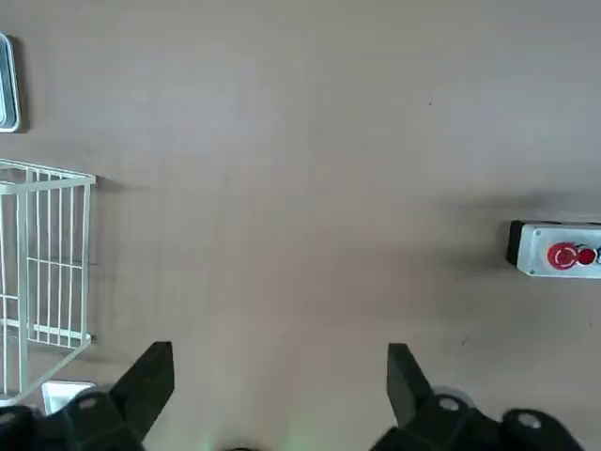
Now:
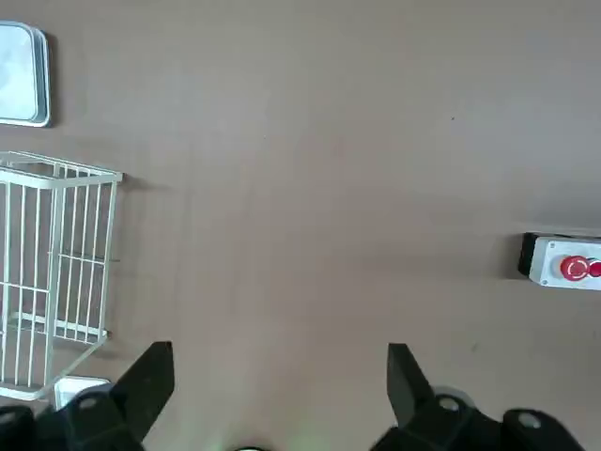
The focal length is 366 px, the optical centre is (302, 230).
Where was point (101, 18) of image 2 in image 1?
[64, 17]
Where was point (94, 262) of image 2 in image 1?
[72, 266]
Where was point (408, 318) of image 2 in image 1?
[394, 313]
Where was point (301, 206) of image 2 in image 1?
[277, 201]
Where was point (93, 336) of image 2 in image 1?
[76, 340]
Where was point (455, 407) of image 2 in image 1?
on the gripper
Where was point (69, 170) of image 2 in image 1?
[41, 174]
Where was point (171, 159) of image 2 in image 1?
[143, 159]
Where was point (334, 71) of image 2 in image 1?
[304, 60]
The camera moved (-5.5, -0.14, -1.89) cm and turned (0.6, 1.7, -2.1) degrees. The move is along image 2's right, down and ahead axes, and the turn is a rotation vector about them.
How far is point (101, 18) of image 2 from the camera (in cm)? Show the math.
In image 1: (64, 17)
Lens distortion: small
Corrected for the turn = (64, 17) rotated by (-0.6, -1.7, 2.1) degrees = (58, 9)
Parallax in x = 58 − 101 = -43 px
Pixels from centre = 58 − 302 = -244 px
Depth = (focal length × move right − pixels from centre × move ahead) ÷ parallax = (366 × (-5.5) − (-244) × (-1.89)) ÷ (-43) = (-2013 − 461.16) ÷ (-43) = -2474.16 ÷ (-43) = 57.5 cm
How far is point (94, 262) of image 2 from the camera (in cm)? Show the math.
In image 1: (72, 266)
Lens distortion: small
Corrected for the turn = (72, 266) rotated by (-0.6, -1.7, 2.1) degrees = (55, 262)
Parallax in x = 55 − 94 = -39 px
Pixels from centre = 55 − 302 = -247 px
Depth = (focal length × move right − pixels from centre × move ahead) ÷ parallax = (366 × (-5.5) − (-247) × (-1.89)) ÷ (-39) = (-2013 − 466.83) ÷ (-39) = -2479.83 ÷ (-39) = 63.6 cm
